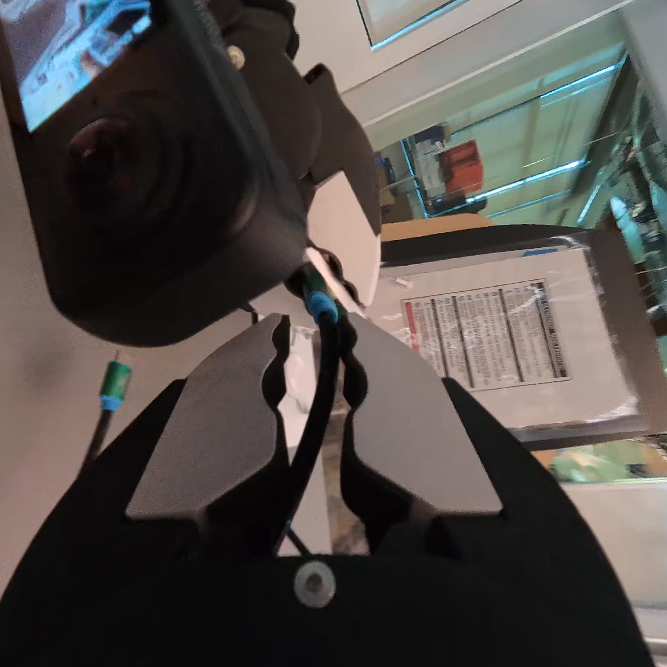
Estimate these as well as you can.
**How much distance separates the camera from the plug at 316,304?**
15.0 cm

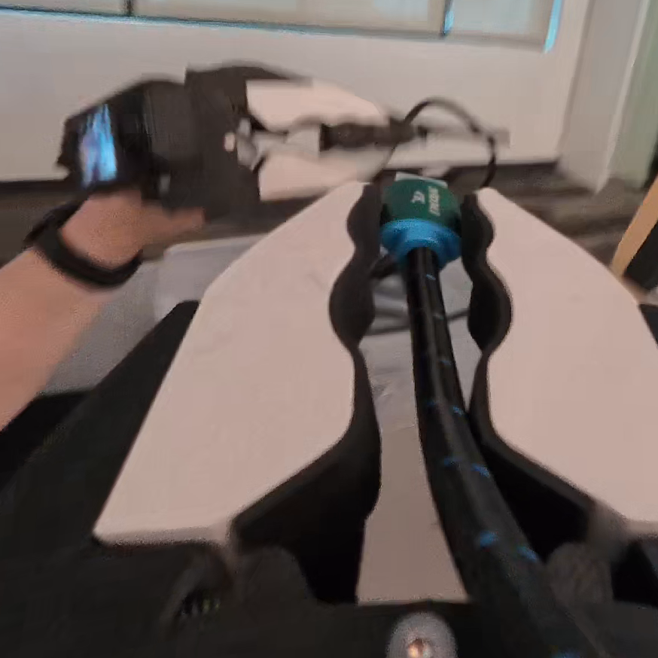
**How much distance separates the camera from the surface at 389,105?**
309.8 cm

